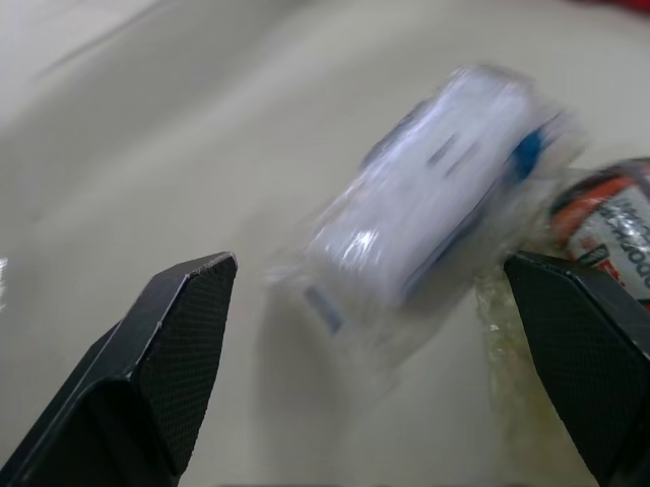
Q1. Give me the depth of the white packet seen at (437,192). (in m)
A1. Its depth is about 0.090 m.

Q2. Checking: how far is point (484,201) from my camera right now? (in m)
A2. Looks like 0.097 m.

